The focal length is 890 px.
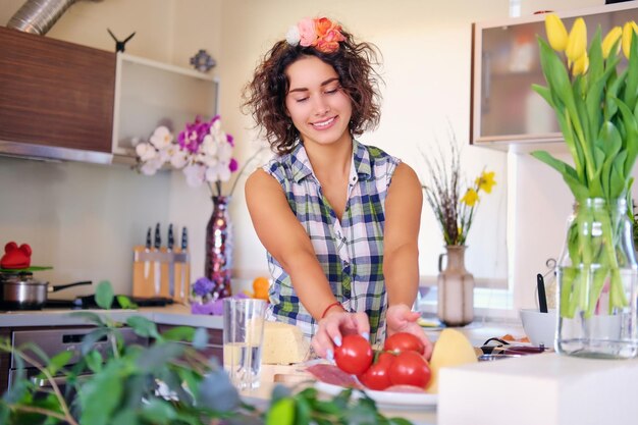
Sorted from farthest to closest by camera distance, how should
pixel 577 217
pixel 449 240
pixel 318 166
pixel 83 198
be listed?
pixel 83 198, pixel 449 240, pixel 318 166, pixel 577 217

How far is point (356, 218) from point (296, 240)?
0.93 feet

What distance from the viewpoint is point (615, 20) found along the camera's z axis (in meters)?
3.20

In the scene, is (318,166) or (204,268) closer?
(318,166)

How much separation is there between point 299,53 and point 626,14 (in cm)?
157

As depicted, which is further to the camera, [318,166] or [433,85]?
[433,85]

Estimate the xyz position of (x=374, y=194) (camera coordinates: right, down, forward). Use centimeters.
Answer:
(14, -5, 219)

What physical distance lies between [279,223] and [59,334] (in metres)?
1.77

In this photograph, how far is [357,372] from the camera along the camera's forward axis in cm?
119

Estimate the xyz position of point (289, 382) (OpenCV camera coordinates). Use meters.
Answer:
(-0.04, 0.24, 1.25)

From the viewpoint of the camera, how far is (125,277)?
441 centimetres

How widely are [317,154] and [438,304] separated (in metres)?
1.55

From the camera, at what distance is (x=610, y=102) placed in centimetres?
119

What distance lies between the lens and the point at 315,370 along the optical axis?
1.21m

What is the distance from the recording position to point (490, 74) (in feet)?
11.4

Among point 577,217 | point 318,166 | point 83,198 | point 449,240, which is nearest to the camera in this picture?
point 577,217

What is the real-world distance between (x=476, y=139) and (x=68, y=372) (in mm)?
2841

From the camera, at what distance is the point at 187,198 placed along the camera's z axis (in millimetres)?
4656

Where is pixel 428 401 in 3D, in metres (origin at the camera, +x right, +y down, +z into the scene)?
(0.13, 0.23, 1.08)

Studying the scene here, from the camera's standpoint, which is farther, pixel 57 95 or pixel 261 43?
pixel 261 43

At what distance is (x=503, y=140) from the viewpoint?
3.41m

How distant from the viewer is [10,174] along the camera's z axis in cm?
393

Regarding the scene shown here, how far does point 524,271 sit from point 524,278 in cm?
3
